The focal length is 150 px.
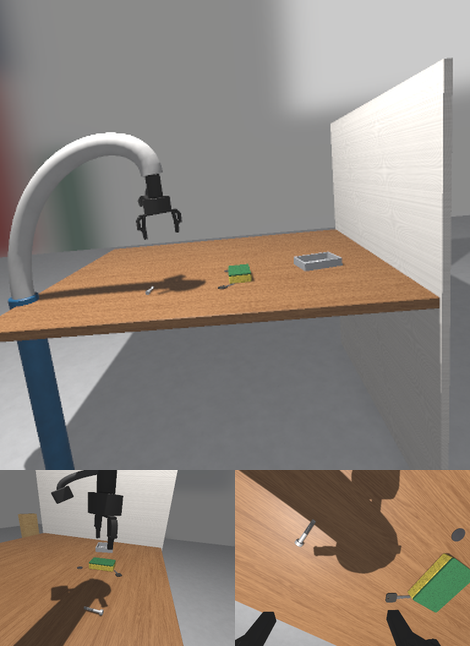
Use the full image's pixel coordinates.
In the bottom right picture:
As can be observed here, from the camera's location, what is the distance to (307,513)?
0.866ft

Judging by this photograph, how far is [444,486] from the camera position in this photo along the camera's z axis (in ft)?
0.90

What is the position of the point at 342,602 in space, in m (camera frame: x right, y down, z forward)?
(-0.024, 0.109, 0.339)

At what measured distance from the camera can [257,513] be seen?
0.26 metres

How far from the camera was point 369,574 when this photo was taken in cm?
32.0

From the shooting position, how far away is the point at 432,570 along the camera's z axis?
0.32 meters

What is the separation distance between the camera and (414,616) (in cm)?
37.5

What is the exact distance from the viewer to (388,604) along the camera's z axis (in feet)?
1.16

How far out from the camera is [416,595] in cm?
31.5

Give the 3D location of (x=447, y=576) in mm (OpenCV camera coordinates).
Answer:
(189, 38, 302)

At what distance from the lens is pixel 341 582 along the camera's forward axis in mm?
319
